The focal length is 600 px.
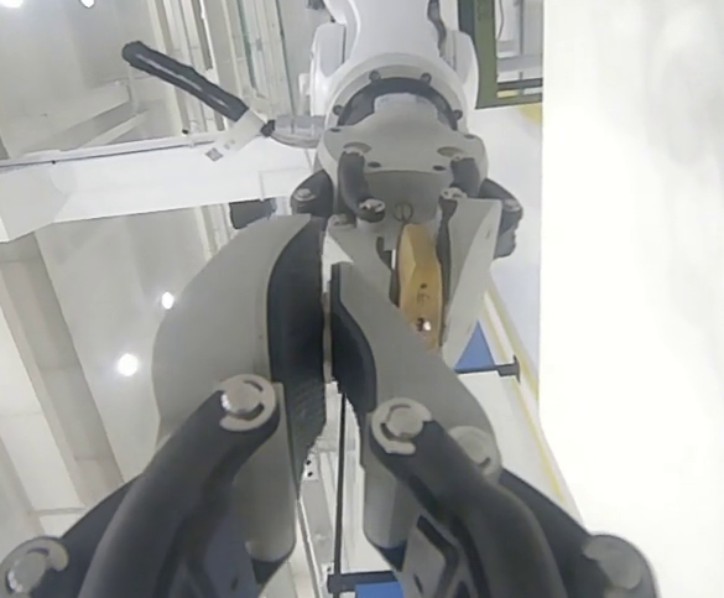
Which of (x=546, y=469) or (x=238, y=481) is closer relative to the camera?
(x=238, y=481)

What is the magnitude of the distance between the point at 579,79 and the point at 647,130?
14.5 cm

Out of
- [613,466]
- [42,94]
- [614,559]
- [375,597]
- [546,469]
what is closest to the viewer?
[614,559]

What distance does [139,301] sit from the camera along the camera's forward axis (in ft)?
16.524

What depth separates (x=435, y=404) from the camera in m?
0.100

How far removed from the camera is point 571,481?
2.416 feet

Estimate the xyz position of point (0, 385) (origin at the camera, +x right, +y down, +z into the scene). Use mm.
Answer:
(-2288, 552, 3652)

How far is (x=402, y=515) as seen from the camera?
0.089 m

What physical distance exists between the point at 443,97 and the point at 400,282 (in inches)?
5.92

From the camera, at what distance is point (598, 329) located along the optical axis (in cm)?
59.2

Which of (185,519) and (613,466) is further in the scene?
(613,466)

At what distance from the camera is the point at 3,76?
379.7 cm

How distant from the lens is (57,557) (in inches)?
2.94

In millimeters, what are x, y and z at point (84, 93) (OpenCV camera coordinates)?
(-2210, -1634, 4537)

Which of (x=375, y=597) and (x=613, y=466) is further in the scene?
(x=375, y=597)

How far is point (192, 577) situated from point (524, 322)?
3670 millimetres

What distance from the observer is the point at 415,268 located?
0.559 ft

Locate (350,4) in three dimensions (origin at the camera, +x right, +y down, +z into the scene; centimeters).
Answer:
(-0.6, -16.7, 32.6)

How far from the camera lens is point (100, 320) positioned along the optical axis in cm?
463.3

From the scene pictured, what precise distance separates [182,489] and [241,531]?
15 mm

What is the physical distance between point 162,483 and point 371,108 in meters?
0.245

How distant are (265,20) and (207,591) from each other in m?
6.065

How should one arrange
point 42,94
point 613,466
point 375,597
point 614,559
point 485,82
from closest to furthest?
point 614,559
point 613,466
point 485,82
point 375,597
point 42,94
